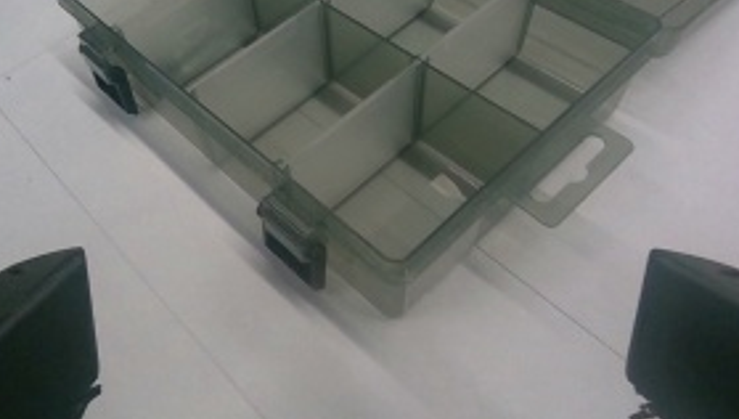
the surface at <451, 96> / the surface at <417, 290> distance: 67 millimeters.
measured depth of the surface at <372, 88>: 233 millimeters.
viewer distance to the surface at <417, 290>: 179 millimeters.
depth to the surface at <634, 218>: 212 millimeters.
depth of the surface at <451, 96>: 199 millimeters.
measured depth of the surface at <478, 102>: 192 millimeters.
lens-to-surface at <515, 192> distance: 199 millimeters.
